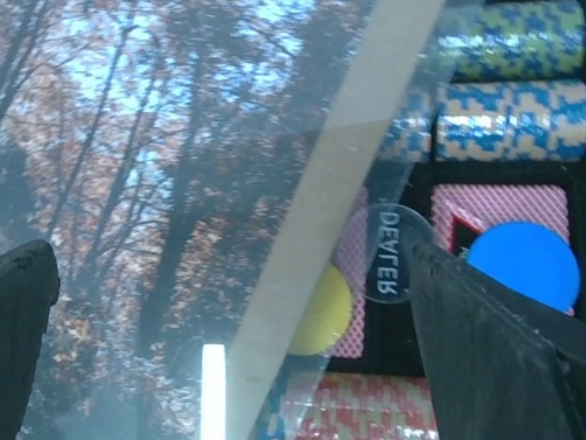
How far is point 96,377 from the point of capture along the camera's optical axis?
29.7 centimetres

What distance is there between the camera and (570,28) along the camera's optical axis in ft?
0.93

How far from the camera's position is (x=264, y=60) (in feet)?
0.98

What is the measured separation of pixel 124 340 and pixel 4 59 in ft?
0.67

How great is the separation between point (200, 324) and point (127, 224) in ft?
0.23

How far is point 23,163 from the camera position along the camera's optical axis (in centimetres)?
34.0

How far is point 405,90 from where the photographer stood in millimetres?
270

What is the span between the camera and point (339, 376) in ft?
0.94

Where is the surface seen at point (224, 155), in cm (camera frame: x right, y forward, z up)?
(-3.5, 29.6, 3.3)

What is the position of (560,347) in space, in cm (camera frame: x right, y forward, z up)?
(3.7, 8.5, -1.8)

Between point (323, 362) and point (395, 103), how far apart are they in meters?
0.12

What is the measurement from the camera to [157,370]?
28.6 centimetres

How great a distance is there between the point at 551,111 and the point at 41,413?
0.967 feet

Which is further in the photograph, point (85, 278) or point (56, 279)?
point (85, 278)

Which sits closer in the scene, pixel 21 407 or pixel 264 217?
pixel 21 407

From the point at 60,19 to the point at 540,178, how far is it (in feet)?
0.96

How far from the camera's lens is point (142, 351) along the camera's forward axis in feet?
0.95

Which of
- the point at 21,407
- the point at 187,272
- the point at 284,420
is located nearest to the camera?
the point at 21,407

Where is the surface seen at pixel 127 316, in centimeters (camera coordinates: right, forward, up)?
(-8.5, 29.7, -4.9)

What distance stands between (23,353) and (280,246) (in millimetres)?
161

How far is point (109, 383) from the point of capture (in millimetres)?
293

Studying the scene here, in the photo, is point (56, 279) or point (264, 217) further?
point (264, 217)

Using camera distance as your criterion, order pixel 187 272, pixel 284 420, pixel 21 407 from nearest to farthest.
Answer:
pixel 21 407 → pixel 284 420 → pixel 187 272
